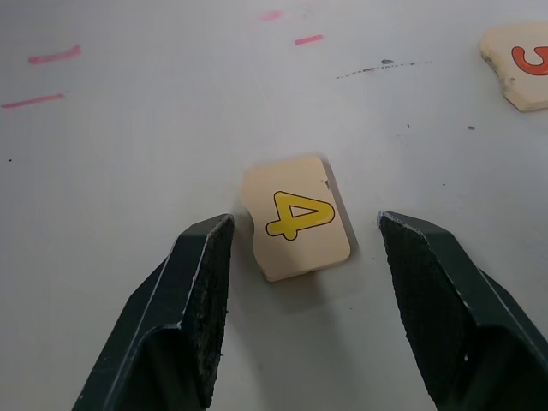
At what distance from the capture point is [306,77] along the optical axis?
124 mm

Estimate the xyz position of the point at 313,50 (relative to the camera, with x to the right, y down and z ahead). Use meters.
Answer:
(0.016, -0.060, 0.129)

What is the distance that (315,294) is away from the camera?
95 millimetres

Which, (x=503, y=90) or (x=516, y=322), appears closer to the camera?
(x=516, y=322)

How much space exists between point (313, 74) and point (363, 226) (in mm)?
62

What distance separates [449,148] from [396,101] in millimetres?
25

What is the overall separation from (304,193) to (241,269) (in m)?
0.03

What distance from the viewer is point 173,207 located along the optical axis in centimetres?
10.6

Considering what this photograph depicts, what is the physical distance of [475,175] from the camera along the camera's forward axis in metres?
0.11

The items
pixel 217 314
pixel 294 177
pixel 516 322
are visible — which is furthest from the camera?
pixel 294 177

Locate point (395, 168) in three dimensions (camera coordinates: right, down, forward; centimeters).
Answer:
(4.0, -1.1, 10.9)

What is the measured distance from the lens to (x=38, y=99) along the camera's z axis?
0.409ft

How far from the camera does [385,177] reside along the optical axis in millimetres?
108

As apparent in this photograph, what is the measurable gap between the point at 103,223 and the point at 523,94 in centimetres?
15.1

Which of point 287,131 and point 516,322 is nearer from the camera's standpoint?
point 516,322

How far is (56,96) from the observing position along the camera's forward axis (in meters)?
0.12

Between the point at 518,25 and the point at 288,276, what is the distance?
0.436ft

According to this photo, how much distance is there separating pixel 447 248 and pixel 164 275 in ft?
0.21

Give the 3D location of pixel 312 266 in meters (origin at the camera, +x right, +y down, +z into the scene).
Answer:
(0.012, 0.019, 0.098)

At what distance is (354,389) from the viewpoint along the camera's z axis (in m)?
0.09

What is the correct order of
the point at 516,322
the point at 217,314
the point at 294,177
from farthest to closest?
the point at 294,177 → the point at 217,314 → the point at 516,322

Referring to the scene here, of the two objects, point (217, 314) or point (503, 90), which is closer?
point (217, 314)

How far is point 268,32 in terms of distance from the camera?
5.24 inches
